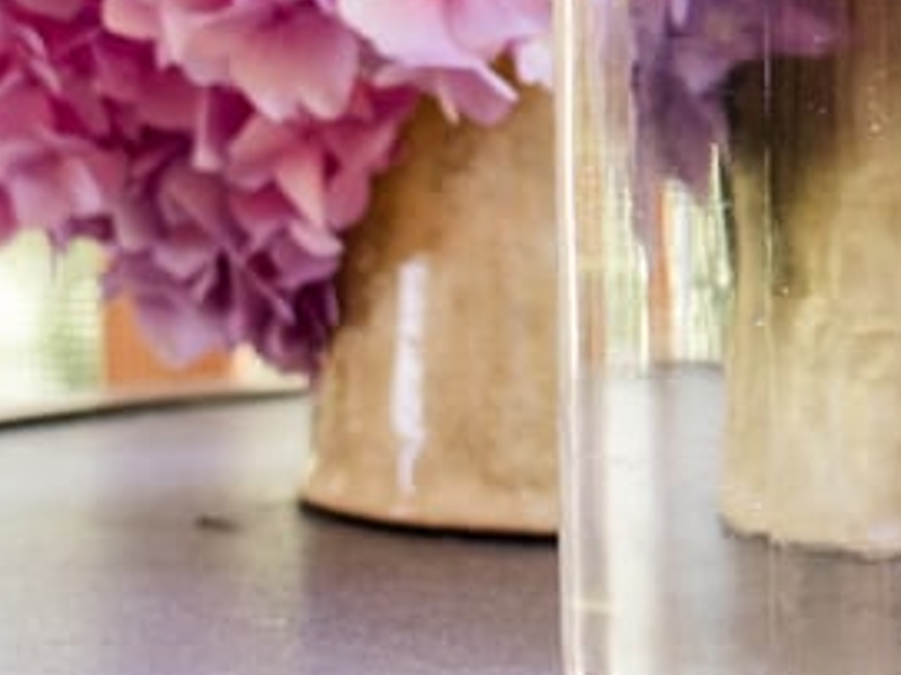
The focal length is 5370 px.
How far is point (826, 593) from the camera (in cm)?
76.8
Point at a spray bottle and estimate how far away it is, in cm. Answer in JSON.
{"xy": [806, 31], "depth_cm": 77.1}
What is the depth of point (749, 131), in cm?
77.4
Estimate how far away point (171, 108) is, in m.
0.93
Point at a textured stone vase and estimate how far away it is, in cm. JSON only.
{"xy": [447, 337], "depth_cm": 93.9}
